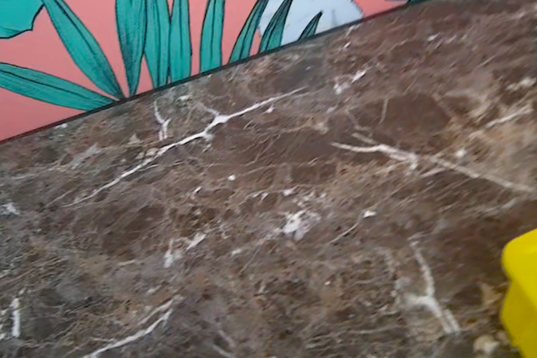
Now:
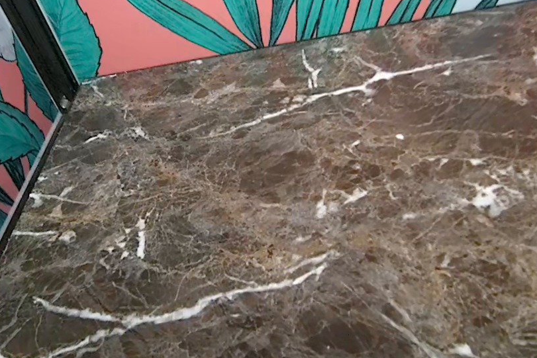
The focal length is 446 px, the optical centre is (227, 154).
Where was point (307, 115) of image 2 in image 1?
[158, 168]
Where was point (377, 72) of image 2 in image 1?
[215, 116]
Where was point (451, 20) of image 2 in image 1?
[275, 57]
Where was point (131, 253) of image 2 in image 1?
[7, 334]
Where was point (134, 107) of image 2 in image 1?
[5, 183]
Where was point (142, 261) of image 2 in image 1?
[17, 339]
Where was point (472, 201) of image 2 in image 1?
[283, 229]
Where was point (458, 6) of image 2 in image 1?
[285, 39]
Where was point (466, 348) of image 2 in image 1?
out of view
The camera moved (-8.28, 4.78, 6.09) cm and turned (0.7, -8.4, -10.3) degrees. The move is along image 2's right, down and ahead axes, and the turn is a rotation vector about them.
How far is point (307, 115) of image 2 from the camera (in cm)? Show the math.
Same point in image 1: (158, 168)
Lens distortion: small
With the camera's turn undone = (158, 168) rotated by (-0.7, 8.4, 10.3) degrees = (222, 167)
Disparity in x = 222 - 307 = -85 px
Pixels from centre = 222 - 227 = -5 px
Depth = (focal length × move right - pixels from centre × move ahead) / disparity = (446 × (-8.28) - (-5) × 6.09) / (-85) = (-3692.88 - (-30.45)) / (-85) = -3662.43 / (-85) = 43.1 cm
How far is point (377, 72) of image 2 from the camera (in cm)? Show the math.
Same point in image 1: (215, 116)
Lens distortion: small, but non-square pixels can throw off triangulation
Depth by eye ≈ 45.0 cm
